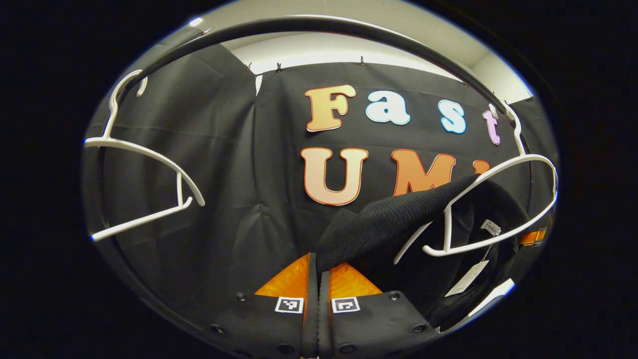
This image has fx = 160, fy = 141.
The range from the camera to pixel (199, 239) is 51 centimeters.
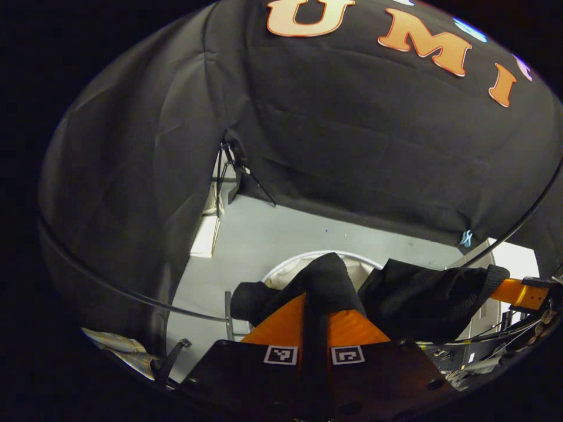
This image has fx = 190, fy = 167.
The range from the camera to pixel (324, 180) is 100 centimeters.
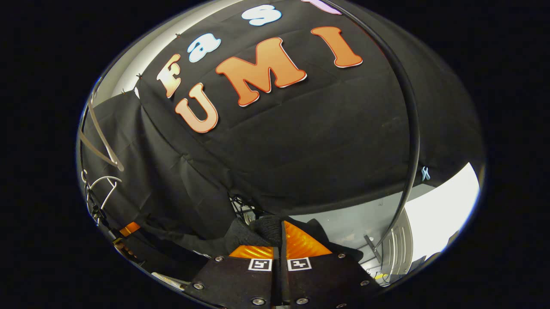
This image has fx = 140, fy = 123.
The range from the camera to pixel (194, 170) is 97 centimeters.
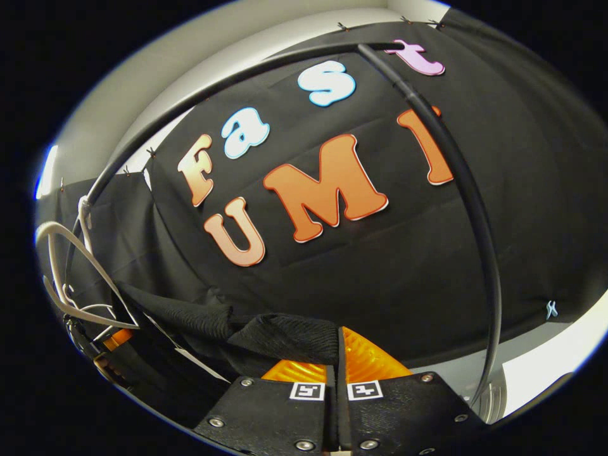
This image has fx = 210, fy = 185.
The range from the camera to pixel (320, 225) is 75 centimeters.
